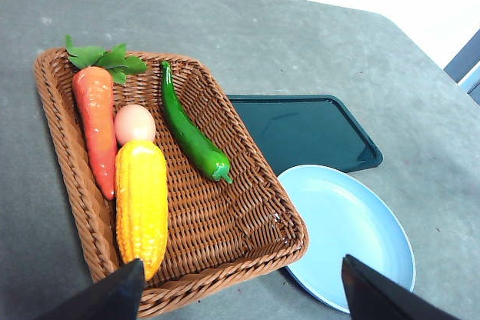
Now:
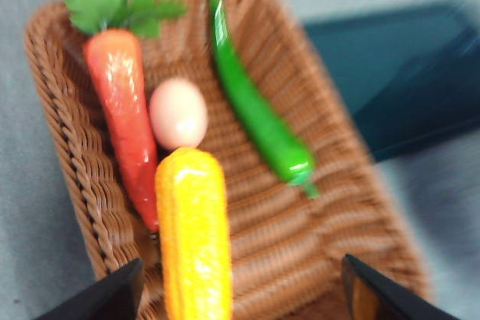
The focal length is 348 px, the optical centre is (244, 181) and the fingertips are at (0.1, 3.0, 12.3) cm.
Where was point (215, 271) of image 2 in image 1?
[157, 212]
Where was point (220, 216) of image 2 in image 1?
[162, 180]
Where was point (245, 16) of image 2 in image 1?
[186, 79]
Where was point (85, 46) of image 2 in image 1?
[75, 75]
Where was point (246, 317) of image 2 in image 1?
[179, 266]
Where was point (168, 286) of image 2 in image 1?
[121, 220]
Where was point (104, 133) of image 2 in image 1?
[81, 130]
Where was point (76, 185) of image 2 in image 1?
[65, 151]
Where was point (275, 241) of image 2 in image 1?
[202, 219]
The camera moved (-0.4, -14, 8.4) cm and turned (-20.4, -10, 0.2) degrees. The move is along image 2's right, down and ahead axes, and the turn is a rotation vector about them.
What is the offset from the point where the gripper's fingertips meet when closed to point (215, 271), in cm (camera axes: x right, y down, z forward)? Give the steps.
Same point in image 1: (157, 212)
Lens distortion: small
Without the rotation = (157, 212) rotated by (20.4, 10, -0.2) degrees = (218, 87)
Disparity in y = 87 - 271 = -184 px
Pixels from centre = 87 - 181 = -94 px
Depth = (focal length * move down - pixels from centre * move ahead) / disparity = (348 * (-14) - (-94) * 8.4) / (-184) = (-4872 - (-789.6)) / (-184) = -4082.4 / (-184) = 22.2 cm
Right of the camera = (x - centre x) * depth / focal length = (215 - 244) * 22.2 / 348 = -1.8 cm
Down from the camera = (y - centre y) * depth / focal length = (271 - 181) * 22.2 / 348 = 5.7 cm
From the fingertips = (right, down, depth) - fingertips = (-1.8, 5.7, 22.2) - (0.1, 3.0, 12.3) = (-1.9, 2.7, 9.9) cm
Between the fingers? no
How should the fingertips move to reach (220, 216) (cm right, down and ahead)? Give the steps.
Same point in image 1: (162, 180)
Lens distortion: small
Without the rotation = (162, 180) rotated by (20.4, 10, -0.2) degrees = (221, 52)
Disparity in y = 52 - 216 = -164 px
Pixels from centre = 52 - 181 = -129 px
Depth = (focal length * move down - pixels from centre * move ahead) / disparity = (348 * (-14) - (-129) * 8.4) / (-164) = (-4872 - (-1083.6)) / (-164) = -3788.4 / (-164) = 23.1 cm
Right of the camera = (x - centre x) * depth / focal length = (220 - 244) * 23.1 / 348 = -1.6 cm
Down from the camera = (y - centre y) * depth / focal length = (216 - 181) * 23.1 / 348 = 2.3 cm
From the fingertips = (right, down, depth) - fingertips = (-1.6, 2.3, 23.1) - (0.1, 3.0, 12.3) = (-1.7, -0.7, 10.8) cm
Between the fingers? no
